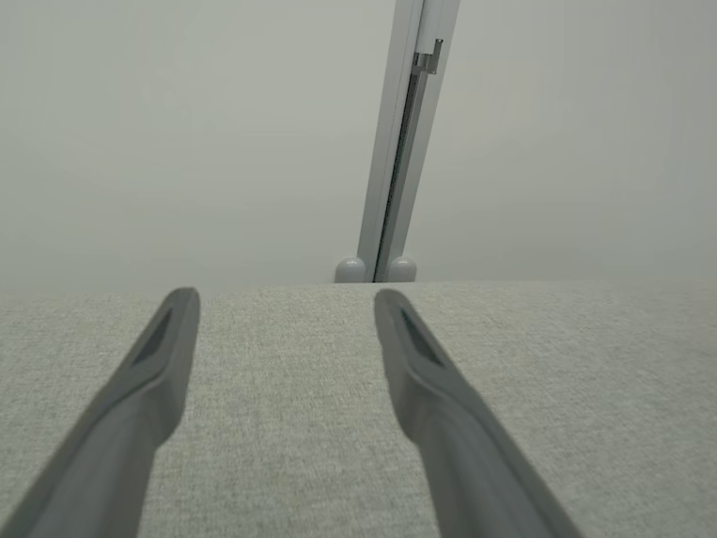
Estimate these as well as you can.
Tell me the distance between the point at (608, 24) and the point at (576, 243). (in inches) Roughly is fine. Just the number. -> 11
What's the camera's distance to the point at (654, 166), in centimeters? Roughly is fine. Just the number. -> 67
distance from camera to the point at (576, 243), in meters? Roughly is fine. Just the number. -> 0.71
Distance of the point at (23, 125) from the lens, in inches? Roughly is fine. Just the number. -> 17
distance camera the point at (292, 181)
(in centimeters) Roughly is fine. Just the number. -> 55
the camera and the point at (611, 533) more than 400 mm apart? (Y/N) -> N
